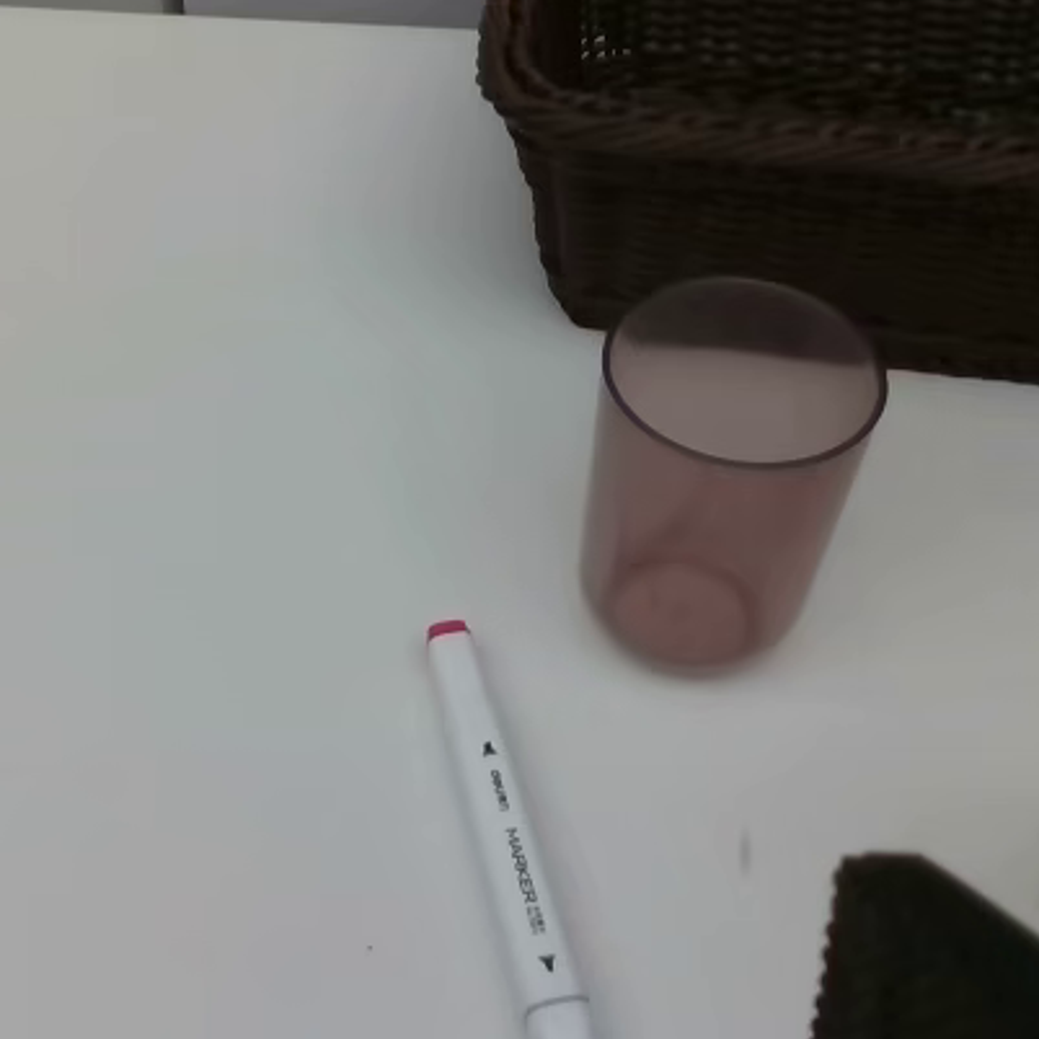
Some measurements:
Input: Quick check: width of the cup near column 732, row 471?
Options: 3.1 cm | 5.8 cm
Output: 5.8 cm
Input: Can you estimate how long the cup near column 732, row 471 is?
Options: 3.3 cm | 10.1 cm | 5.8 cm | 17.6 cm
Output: 10.1 cm
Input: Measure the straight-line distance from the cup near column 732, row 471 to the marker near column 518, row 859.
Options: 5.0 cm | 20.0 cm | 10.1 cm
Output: 10.1 cm
